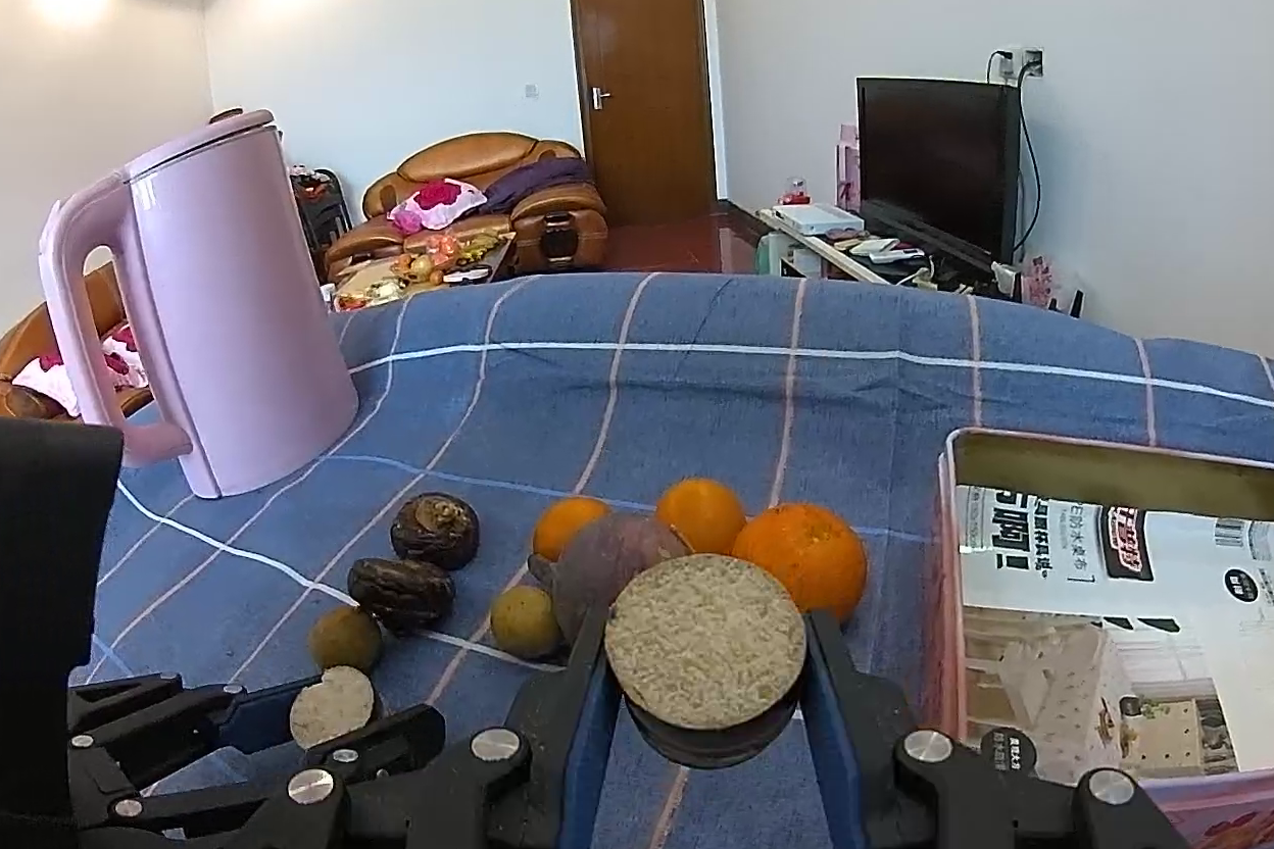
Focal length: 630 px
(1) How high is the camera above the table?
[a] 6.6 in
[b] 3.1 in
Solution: a
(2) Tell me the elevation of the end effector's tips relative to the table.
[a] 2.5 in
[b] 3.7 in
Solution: a
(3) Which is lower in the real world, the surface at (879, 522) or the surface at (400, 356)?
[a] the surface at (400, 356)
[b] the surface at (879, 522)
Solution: b
